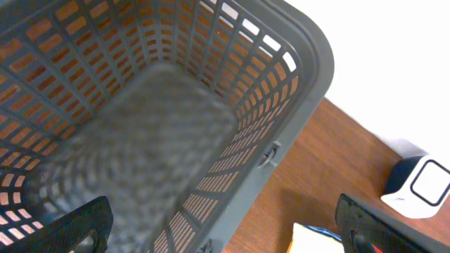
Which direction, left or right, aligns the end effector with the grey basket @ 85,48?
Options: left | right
left
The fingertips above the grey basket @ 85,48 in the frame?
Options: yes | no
no
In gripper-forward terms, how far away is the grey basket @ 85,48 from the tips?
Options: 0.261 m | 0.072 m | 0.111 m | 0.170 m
0.261 m
